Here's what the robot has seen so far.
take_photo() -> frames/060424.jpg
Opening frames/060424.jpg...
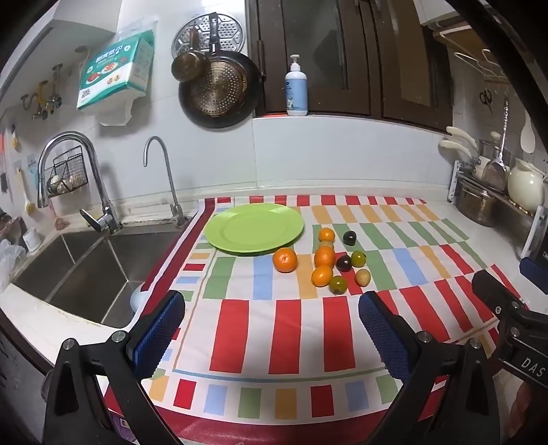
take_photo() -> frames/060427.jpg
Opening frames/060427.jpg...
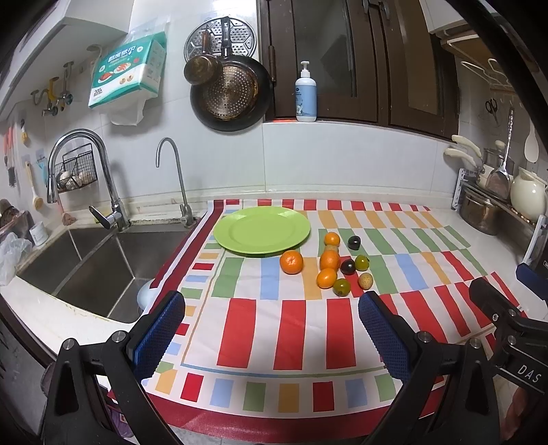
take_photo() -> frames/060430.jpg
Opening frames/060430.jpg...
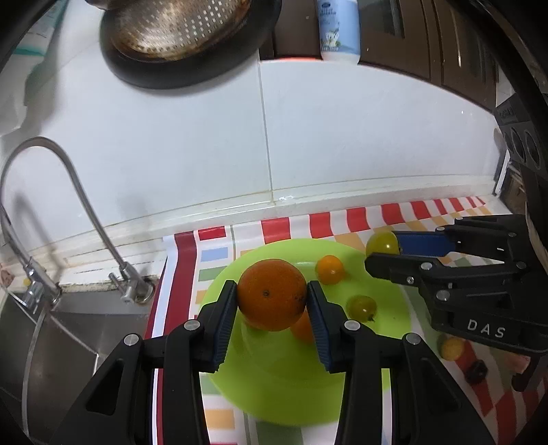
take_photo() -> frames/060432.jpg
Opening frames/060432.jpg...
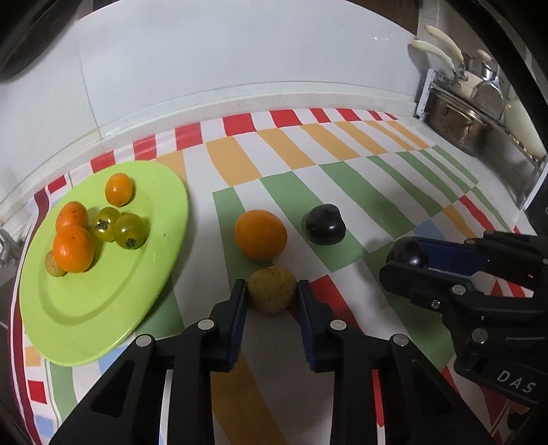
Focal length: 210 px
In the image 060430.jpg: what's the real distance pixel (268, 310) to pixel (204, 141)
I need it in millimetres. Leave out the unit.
228
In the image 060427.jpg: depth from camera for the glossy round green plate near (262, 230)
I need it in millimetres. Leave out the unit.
488
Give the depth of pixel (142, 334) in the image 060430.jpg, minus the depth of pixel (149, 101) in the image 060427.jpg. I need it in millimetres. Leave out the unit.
-267
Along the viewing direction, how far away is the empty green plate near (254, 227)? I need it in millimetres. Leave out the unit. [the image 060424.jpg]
474
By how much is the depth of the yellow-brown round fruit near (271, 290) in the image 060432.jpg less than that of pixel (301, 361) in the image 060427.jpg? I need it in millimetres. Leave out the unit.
107
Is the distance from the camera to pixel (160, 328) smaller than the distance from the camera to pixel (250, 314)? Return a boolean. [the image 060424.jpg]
true
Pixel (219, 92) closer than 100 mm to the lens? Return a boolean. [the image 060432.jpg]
false
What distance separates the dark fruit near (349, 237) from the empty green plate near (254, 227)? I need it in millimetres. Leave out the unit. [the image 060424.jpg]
209
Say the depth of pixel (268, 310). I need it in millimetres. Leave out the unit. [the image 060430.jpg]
99
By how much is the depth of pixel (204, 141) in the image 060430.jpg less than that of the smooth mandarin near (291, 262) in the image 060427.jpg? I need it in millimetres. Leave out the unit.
102
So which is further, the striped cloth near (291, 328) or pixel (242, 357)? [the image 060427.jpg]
striped cloth near (291, 328)
